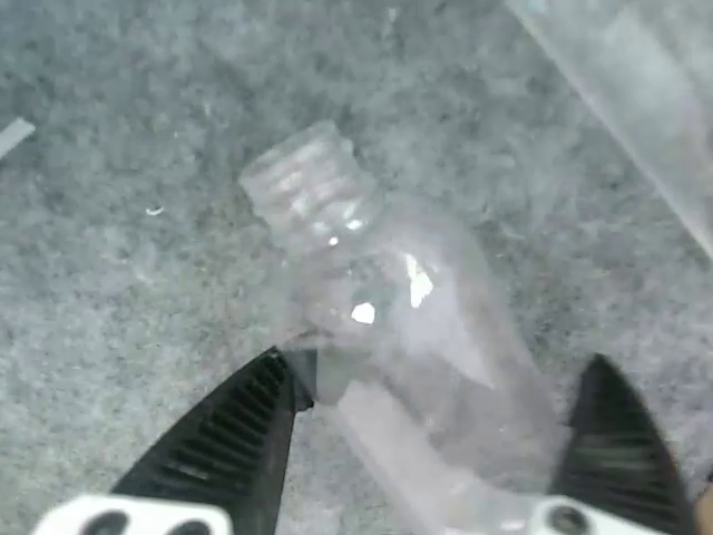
is the point at <618, 269> further away than 30 centimeters from cam
Write 1 for yes and 0 for no. 0
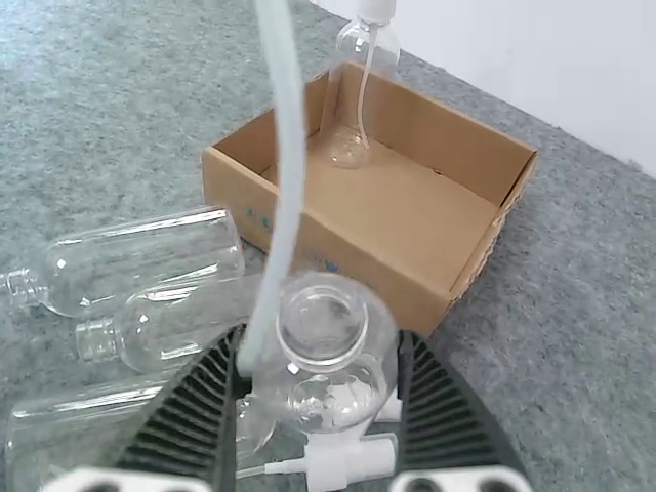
is the point at <388, 204> further away than 70 centimeters from cam
Write 1 for yes and 0 for no. 0
